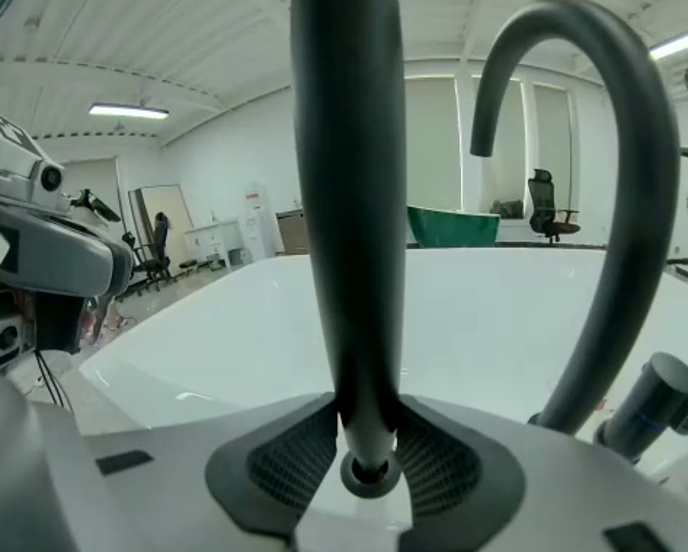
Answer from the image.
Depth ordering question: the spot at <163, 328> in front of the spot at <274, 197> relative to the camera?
Yep.
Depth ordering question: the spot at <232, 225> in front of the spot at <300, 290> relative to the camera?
Nope.
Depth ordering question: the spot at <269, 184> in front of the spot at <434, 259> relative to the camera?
Nope.
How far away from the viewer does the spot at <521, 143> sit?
2.49 m.
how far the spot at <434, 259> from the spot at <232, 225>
4.13 m.
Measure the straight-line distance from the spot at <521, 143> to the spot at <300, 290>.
3.91 m.
